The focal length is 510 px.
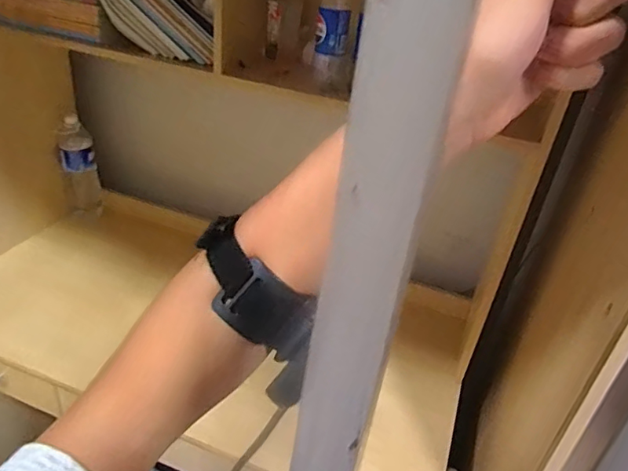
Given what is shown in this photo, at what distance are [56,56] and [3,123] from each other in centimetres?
20.6

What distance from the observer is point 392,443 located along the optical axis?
39.33 inches

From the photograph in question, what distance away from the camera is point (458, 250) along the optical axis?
1.297 meters

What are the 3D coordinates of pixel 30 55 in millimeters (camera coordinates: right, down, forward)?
(-630, -400, 1144)

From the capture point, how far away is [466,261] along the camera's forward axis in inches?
51.14

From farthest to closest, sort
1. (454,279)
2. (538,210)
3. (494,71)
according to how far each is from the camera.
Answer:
(454,279), (538,210), (494,71)

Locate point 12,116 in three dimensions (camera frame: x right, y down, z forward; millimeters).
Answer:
(-676, -266, 1154)

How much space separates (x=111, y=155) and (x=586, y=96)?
1.188m

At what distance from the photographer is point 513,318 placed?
3.908 feet

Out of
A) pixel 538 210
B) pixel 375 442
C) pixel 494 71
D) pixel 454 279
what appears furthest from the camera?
pixel 454 279

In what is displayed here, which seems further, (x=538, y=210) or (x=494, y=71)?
(x=538, y=210)

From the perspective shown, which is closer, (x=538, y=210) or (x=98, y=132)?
(x=538, y=210)

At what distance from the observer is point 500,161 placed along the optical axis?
117.5 centimetres

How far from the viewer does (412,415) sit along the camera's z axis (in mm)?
1026

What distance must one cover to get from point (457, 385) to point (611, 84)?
648 millimetres

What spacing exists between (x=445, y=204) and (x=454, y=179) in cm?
6.9

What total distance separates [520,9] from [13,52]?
1188mm

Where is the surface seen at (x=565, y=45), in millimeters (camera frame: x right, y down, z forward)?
(115, -86, 235)

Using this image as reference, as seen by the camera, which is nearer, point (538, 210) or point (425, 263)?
point (538, 210)

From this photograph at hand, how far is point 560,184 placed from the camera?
1.058 m

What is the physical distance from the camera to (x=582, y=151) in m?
1.002

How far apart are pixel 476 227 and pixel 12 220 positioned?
1162 mm

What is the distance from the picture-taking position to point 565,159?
104.1 cm
